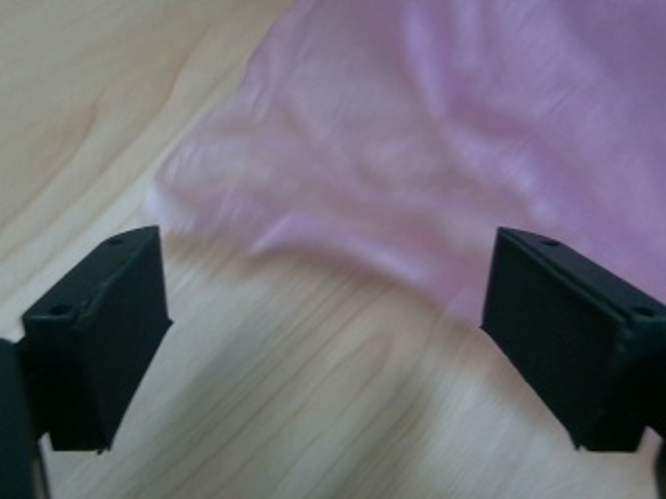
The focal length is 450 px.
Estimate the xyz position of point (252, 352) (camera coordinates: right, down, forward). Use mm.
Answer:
(-22, 28, 121)

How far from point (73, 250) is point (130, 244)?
2.26 inches

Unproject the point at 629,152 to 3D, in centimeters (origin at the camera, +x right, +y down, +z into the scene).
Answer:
(10.9, -3.6, 17.7)

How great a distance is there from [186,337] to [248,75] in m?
0.108

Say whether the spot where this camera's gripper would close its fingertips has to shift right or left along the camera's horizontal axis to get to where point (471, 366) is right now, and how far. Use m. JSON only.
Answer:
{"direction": "right", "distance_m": 0.039}

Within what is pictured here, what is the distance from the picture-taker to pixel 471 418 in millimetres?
121

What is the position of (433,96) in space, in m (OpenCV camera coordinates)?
(0.039, -0.060, 0.181)

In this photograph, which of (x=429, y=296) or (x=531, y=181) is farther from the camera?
(x=531, y=181)

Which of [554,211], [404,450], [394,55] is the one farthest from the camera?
[394,55]

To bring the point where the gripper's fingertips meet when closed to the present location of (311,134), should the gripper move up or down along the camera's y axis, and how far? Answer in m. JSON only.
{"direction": "up", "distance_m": 0.049}

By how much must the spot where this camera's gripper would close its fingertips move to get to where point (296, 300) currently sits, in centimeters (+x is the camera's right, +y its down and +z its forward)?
(-1.0, 0.7, 1.6)

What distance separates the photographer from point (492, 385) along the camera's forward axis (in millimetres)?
126

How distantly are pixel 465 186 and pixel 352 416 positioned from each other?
0.288ft

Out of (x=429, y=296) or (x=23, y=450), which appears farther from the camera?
(x=429, y=296)

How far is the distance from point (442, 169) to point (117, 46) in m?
0.137

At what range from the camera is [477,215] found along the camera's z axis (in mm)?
154

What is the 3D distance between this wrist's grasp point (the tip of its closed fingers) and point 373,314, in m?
0.024

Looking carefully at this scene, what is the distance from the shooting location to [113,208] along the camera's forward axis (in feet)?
0.449

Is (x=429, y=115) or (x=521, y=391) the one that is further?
(x=429, y=115)

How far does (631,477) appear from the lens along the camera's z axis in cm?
11.2

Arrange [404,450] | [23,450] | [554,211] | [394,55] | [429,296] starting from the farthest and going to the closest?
[394,55] → [554,211] → [429,296] → [404,450] → [23,450]

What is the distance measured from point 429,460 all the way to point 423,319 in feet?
0.123

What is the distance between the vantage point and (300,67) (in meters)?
0.181

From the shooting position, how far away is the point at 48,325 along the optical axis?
59 millimetres

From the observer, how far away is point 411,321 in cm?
13.2

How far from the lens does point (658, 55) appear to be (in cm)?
20.9

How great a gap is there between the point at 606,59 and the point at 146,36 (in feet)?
0.638
